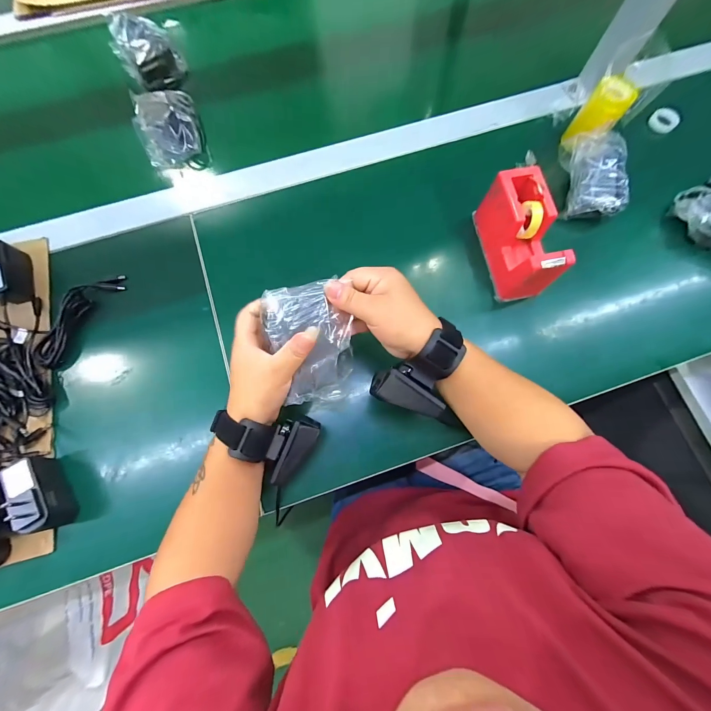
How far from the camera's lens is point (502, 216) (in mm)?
358

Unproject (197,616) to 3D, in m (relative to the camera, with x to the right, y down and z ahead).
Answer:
(-0.122, 0.201, 0.235)

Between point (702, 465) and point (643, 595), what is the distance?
0.451 meters

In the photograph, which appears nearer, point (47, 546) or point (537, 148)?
point (47, 546)

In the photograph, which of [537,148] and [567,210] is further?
[537,148]

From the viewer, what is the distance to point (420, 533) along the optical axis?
29.3 cm

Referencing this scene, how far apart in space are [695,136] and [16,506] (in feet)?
3.153

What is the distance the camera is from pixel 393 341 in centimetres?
26.4

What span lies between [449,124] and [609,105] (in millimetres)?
199

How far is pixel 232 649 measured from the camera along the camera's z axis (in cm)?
22.2

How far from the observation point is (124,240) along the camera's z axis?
0.393 m

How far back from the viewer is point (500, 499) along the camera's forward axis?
0.398 metres

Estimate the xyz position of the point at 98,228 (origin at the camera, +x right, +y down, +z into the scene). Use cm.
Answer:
(-36.2, -17.9, 42.8)

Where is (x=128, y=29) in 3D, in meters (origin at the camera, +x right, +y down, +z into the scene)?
(-0.362, -0.519, 0.485)

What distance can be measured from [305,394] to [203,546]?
0.156 meters

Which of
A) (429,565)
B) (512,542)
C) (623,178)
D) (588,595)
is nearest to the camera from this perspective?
(588,595)

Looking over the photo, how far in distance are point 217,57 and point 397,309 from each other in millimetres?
749

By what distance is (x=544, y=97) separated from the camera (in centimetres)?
46.9

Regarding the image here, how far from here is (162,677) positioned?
20.6 centimetres

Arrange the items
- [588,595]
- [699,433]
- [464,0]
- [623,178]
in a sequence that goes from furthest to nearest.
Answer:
[464,0] > [699,433] > [623,178] > [588,595]

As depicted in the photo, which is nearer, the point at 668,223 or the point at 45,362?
the point at 45,362

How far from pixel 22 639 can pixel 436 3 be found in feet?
5.357

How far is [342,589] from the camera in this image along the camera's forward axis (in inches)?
10.24
